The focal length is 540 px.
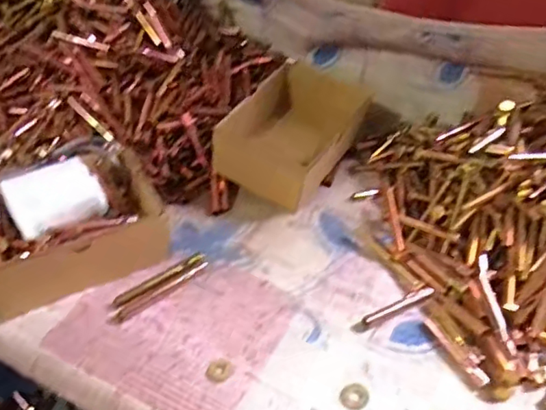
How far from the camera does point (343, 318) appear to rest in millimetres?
553

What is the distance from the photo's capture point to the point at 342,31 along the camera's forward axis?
2.639 ft

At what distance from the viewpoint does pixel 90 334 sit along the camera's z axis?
524 mm

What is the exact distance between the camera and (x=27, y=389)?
0.996 meters

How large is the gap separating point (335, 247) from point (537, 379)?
0.812ft

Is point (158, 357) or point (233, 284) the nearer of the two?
point (158, 357)

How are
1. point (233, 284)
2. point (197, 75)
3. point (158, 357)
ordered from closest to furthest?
point (158, 357)
point (233, 284)
point (197, 75)

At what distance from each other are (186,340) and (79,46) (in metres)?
0.474

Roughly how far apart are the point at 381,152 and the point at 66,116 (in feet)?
1.426

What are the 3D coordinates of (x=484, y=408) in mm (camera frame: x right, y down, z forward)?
(191, 184, 475)

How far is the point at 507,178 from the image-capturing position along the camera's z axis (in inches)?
23.53

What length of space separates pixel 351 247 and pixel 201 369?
0.734ft

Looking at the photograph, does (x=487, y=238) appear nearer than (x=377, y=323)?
No

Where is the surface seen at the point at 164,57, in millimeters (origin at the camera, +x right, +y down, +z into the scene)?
(-158, -216, 791)

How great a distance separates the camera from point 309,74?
0.793 metres

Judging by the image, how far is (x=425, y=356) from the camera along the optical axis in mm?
516

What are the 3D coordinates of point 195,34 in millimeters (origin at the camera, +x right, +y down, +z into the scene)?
(-120, -265, 841)

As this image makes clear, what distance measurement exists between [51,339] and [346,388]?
285 millimetres

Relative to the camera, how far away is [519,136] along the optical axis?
0.630 meters

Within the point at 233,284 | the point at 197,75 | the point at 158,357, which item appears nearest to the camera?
the point at 158,357

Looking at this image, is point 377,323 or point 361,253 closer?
point 377,323

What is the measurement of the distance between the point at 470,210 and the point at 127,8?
581 millimetres

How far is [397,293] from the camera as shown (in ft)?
1.861
